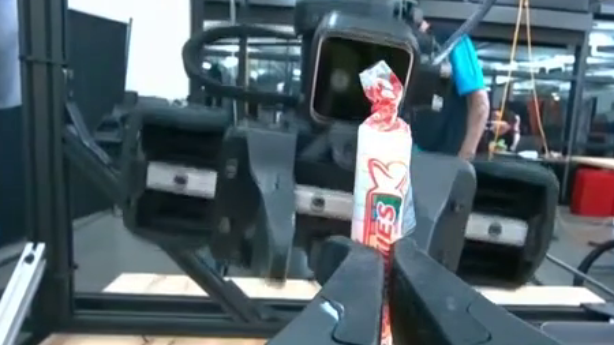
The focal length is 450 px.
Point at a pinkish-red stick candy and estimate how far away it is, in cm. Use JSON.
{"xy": [382, 182], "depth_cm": 11.4}
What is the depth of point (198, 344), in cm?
50.6
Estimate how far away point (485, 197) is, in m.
0.204
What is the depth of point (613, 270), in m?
3.043
